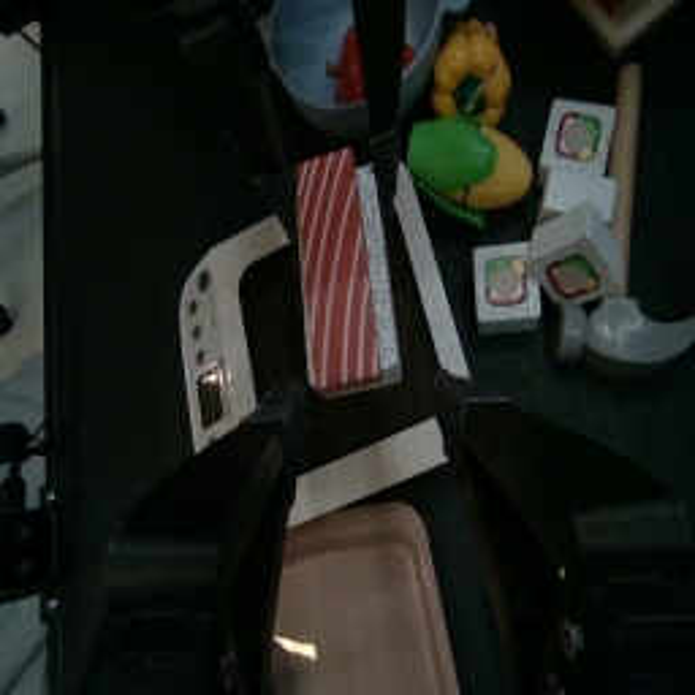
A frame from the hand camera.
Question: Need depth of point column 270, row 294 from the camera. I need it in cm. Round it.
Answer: about 29 cm

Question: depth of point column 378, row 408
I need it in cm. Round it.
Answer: about 25 cm

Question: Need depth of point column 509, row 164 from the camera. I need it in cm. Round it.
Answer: about 26 cm

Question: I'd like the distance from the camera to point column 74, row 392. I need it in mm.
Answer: about 345 mm

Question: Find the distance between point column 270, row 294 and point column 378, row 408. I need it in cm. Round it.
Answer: about 9 cm

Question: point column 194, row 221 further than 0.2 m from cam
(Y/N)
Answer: Y

